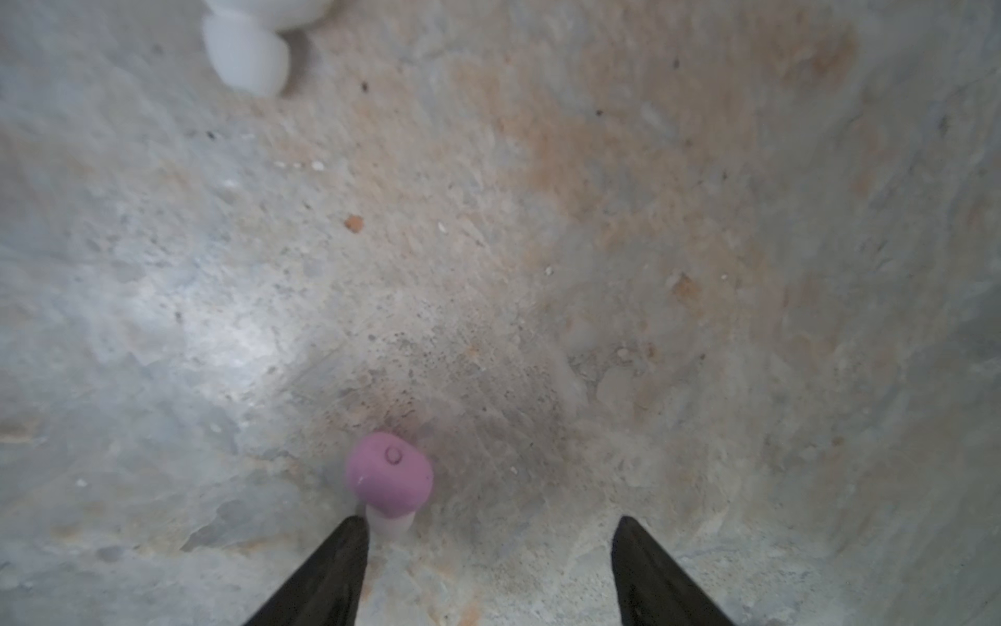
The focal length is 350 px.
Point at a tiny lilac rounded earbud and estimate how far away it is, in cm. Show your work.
Position in the image: (391, 477)
Edge pixels: (349, 458), (420, 506)
Size in pixels = sqrt((420 - 349)**2 + (506 - 458)**2) = 86 px
Physical size ~ 2.1 cm
Depth = focal length * physical size / size in pixels = 350 * 2.1 / 86 = 8.5 cm
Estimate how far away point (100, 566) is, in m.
0.086
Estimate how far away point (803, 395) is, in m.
0.119
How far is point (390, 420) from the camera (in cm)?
9.1
